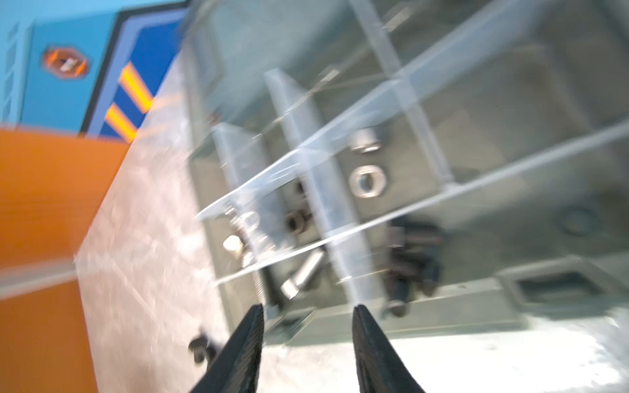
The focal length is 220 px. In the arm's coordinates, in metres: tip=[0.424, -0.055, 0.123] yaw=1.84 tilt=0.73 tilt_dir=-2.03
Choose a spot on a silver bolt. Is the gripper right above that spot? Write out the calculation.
Silver bolt: at (303, 275)
Where the gripper would land: (357, 271)
Offset right in the picture: about -0.063 m
Offset up in the picture: about -0.024 m
Picture right, in the arm's axes = (cos(yaw), sin(yaw)) = (cos(1.84), sin(1.84)) = (-0.266, 0.964)
Picture up, in the arm's axes = (-sin(yaw), cos(yaw)) = (-0.964, -0.266)
Move = offset right * picture right + offset up * picture up = -0.063 * (-0.266, 0.964) + (-0.024) * (-0.964, -0.266) = (0.040, -0.054) m
New position = tip + move = (0.424, -0.055) + (0.040, -0.054) = (0.464, -0.109) m
Length of the move = sqrt(0.040^2 + (-0.054)^2) = 0.067 m
Lined up (within 0.02 m)? 0.067 >= 0.02, so no
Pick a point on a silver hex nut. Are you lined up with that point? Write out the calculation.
Silver hex nut: at (368, 180)
Where the gripper would land: (357, 271)
Offset right in the picture: about -0.006 m, after correcting for the viewing angle (in raw pixels, the point is right of the landing spot)
Offset up in the picture: about 0.058 m
Picture right, in the arm's axes = (cos(yaw), sin(yaw)) = (cos(1.84), sin(1.84)) = (-0.266, 0.964)
Picture up, in the arm's axes = (-sin(yaw), cos(yaw)) = (-0.964, -0.266)
Move = offset right * picture right + offset up * picture up = -0.006 * (-0.266, 0.964) + 0.058 * (-0.964, -0.266) = (-0.054, -0.021) m
New position = tip + move = (0.424, -0.055) + (-0.054, -0.021) = (0.370, -0.076) m
Length of the move = sqrt((-0.054)^2 + (-0.021)^2) = 0.058 m
Lined up (within 0.02 m)? 0.058 >= 0.02, so no
